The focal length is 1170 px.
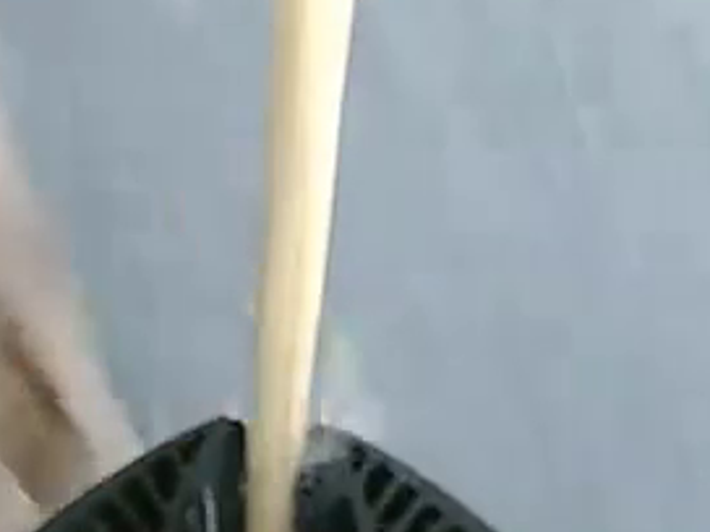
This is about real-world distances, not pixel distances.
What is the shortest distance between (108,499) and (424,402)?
204 millimetres

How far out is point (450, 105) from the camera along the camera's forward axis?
1.174ft

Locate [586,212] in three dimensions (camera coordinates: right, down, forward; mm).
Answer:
(66, -15, 337)

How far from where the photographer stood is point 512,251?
13.03 inches

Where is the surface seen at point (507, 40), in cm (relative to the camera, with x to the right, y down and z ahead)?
(4.8, -7.2, 37.0)

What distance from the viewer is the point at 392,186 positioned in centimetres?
34.4

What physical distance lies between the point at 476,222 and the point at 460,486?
0.079 m

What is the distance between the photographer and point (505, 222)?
1.103ft

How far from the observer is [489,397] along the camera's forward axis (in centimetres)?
30.9

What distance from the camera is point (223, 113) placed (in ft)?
1.179

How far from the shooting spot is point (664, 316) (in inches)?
12.56

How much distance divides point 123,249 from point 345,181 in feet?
0.220

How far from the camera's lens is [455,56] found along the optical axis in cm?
36.8

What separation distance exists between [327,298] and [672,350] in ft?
0.307

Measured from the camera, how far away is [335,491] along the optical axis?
117 millimetres

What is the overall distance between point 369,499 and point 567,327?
210 millimetres

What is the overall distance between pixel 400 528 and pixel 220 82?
274 millimetres

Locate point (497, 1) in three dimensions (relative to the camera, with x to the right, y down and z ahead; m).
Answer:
(0.046, -0.086, 0.379)
